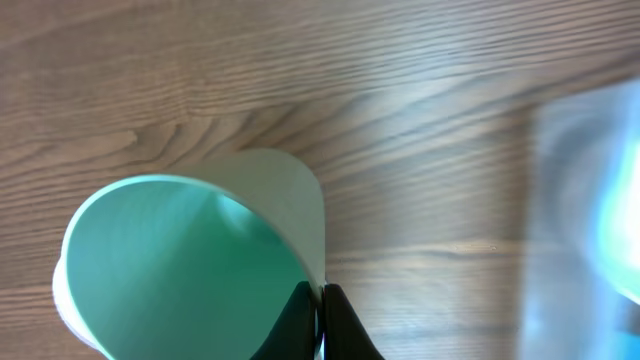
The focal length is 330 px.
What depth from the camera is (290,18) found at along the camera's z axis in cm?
22.9

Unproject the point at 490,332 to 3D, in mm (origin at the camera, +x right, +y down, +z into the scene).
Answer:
(135, 121, 257)

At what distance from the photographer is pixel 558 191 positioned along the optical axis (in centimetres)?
23.2

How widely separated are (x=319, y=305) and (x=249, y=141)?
18.4 cm

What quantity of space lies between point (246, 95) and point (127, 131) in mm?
102

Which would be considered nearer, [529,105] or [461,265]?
[529,105]

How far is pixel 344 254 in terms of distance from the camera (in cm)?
25.7

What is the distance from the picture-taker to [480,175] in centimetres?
23.6

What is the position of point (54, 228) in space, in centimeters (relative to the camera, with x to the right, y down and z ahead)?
(-23.1, 4.1, 27.9)

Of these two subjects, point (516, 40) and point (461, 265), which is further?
point (461, 265)

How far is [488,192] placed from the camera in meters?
0.24

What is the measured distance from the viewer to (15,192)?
0.905ft

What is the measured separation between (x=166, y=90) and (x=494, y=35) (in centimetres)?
23.9

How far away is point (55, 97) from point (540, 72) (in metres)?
0.36

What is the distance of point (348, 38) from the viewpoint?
0.23 metres

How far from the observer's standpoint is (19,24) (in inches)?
9.79

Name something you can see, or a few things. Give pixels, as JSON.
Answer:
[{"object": "green cup", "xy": [171, 261]}]
